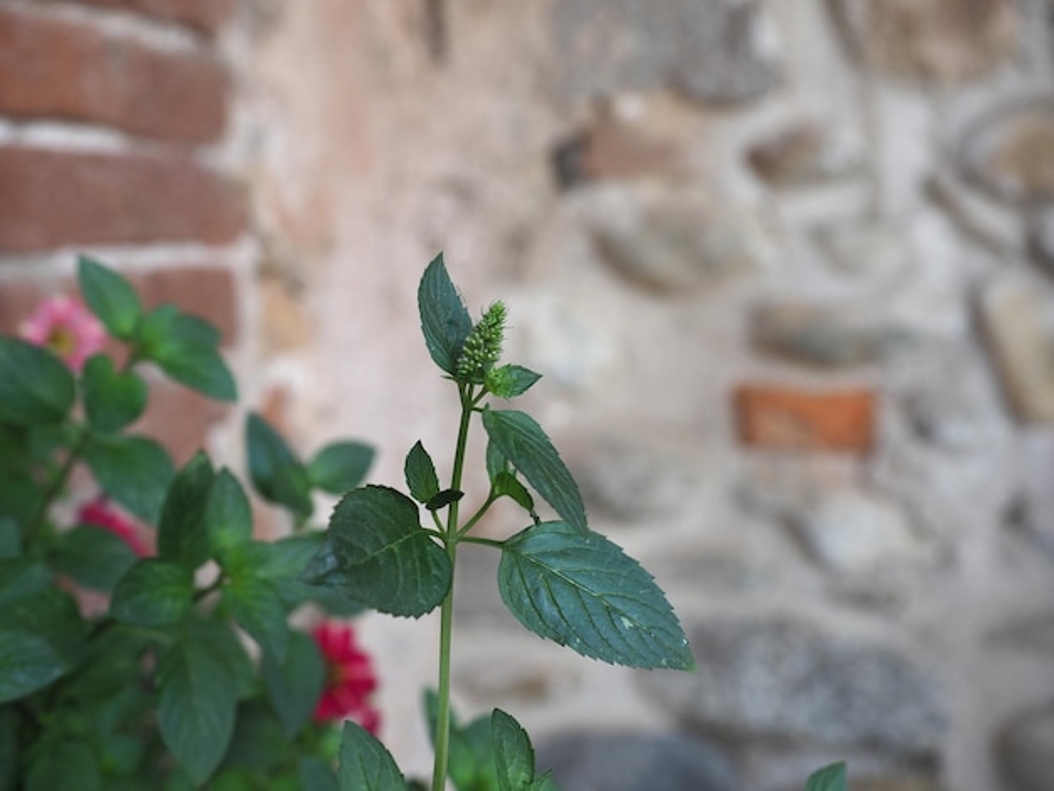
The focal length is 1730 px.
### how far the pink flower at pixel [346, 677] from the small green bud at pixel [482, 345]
~276 millimetres.

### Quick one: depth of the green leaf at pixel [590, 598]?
~429 millimetres.

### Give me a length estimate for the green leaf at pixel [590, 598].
~55 millimetres.

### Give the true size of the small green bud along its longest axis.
~21 millimetres.

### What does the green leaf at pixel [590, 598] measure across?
~28 millimetres.

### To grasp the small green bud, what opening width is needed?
~9 millimetres.

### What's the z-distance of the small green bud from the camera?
~420 millimetres.

